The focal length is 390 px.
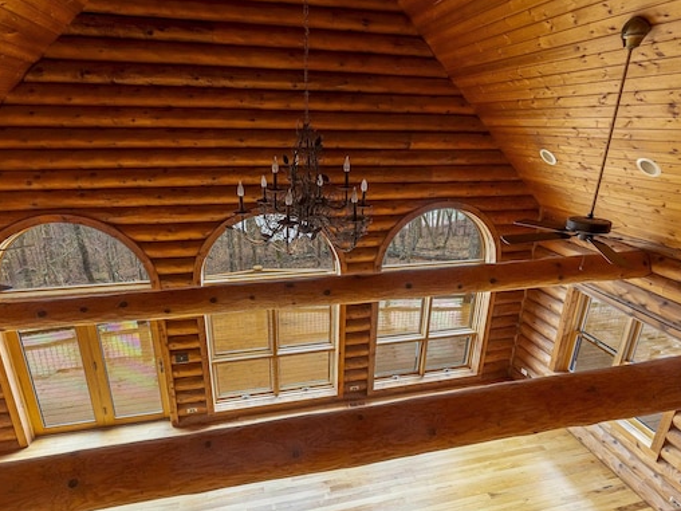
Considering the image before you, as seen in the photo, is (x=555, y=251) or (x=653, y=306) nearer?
(x=653, y=306)

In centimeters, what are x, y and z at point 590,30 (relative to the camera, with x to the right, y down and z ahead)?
(173, -157, 279)

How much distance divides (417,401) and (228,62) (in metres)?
3.62

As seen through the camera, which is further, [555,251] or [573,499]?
[555,251]

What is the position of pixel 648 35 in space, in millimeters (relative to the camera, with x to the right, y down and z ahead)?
(1955, -1400, 2570)

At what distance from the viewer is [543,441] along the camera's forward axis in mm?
5345

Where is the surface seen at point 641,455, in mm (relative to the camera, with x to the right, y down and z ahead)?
(3403, 2262, 4572)

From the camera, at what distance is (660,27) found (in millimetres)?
2474

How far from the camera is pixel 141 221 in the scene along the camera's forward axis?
447cm

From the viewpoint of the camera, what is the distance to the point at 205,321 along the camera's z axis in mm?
5085

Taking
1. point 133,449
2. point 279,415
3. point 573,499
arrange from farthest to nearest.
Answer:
1. point 279,415
2. point 573,499
3. point 133,449

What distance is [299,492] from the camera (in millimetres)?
4551

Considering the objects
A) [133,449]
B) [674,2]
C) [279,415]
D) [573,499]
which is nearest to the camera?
[133,449]

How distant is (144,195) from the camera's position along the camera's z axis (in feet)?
14.3

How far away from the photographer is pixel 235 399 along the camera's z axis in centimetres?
565

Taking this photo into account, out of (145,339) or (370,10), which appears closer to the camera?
(370,10)

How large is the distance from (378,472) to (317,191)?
12.2ft

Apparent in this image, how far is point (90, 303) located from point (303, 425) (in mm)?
2607

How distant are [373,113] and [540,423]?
3639 millimetres

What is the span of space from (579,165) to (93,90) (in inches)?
197

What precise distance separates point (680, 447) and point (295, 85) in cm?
548

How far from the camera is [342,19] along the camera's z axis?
397 centimetres

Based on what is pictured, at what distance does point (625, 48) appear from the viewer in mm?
2727
